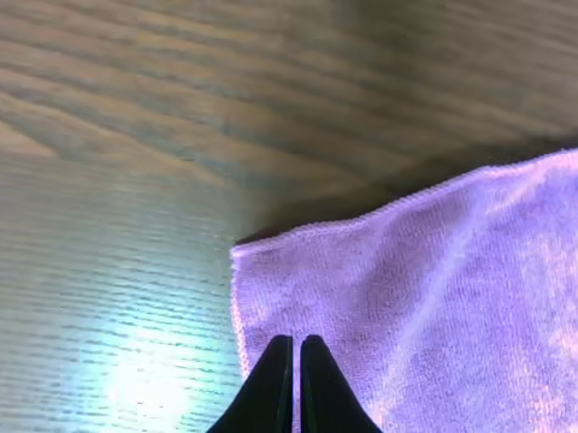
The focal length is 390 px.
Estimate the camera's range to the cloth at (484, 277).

18.0 centimetres

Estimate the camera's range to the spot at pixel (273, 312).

17.4 centimetres

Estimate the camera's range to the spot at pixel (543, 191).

18.1 centimetres

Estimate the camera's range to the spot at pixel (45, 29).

16.8 centimetres

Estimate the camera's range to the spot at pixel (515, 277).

18.1 centimetres

